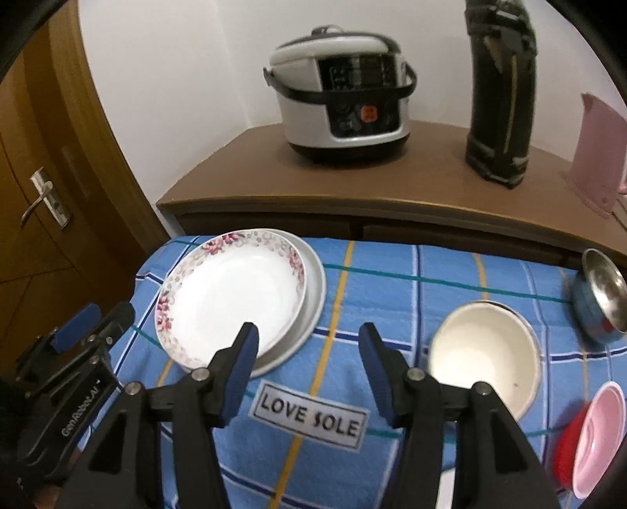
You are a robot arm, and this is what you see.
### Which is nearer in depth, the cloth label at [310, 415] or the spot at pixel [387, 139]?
The cloth label at [310, 415]

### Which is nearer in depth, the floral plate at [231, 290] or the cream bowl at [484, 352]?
The cream bowl

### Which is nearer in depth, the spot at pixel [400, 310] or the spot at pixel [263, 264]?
The spot at pixel [400, 310]

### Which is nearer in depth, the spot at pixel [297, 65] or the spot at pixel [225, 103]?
The spot at pixel [297, 65]

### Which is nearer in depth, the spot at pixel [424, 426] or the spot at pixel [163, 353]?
The spot at pixel [424, 426]

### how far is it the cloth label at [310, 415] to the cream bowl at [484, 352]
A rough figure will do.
About 6 in

